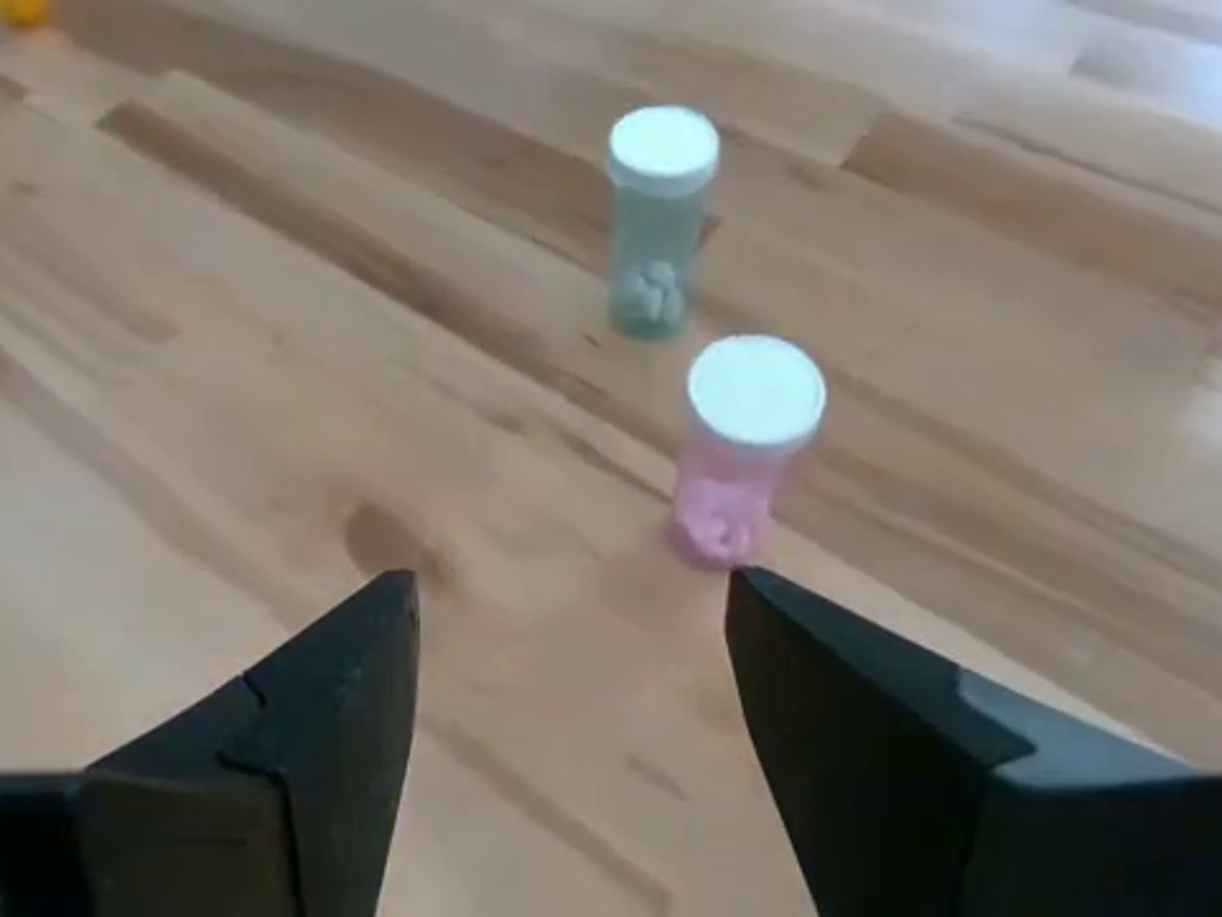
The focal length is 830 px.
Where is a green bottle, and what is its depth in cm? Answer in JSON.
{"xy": [658, 217], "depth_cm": 20.6}
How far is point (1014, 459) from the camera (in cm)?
21.8
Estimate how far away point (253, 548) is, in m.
0.22
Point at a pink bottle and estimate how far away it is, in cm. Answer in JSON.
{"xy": [747, 447], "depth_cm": 15.5}
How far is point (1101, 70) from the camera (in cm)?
30.0
